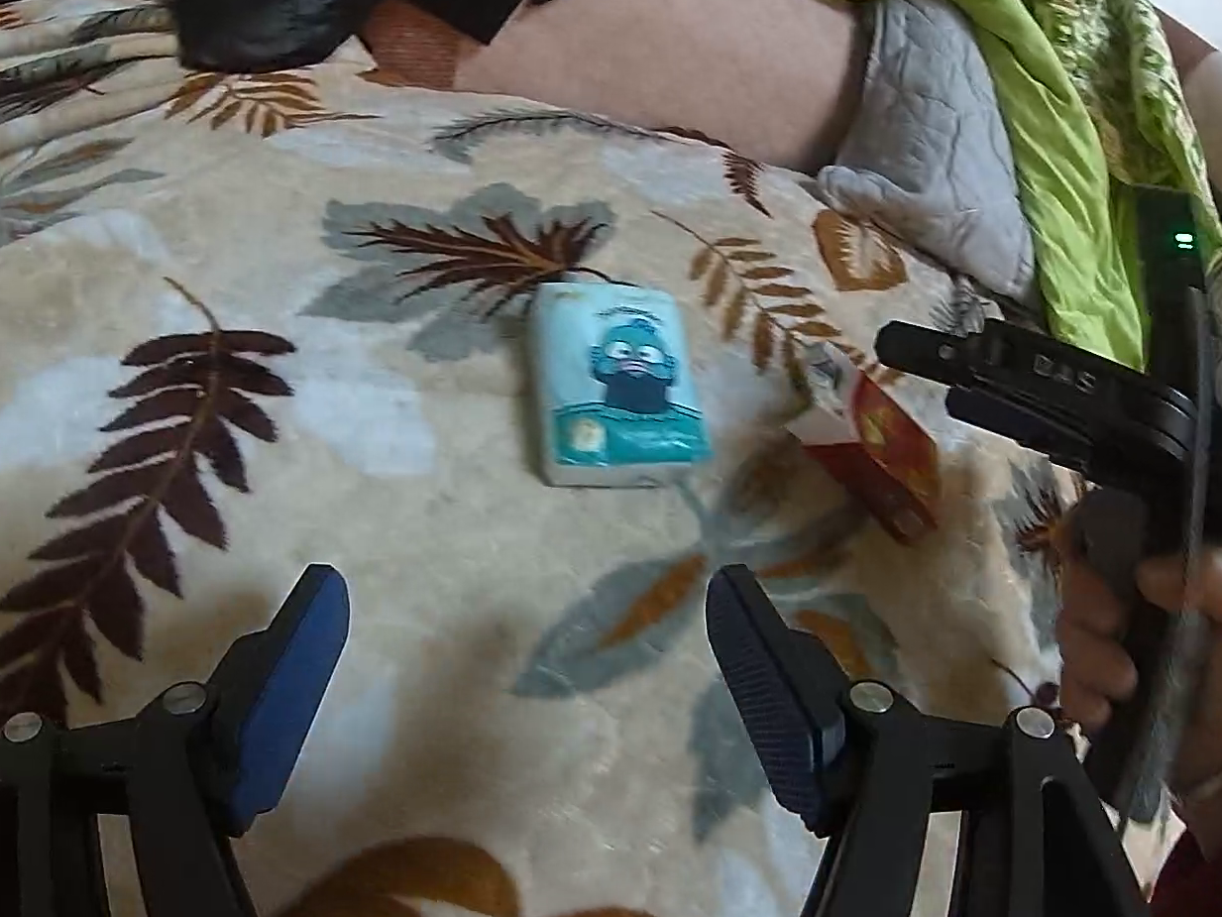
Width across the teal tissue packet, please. approx. 5.5 centimetres
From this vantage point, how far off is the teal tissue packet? approx. 20.0 centimetres
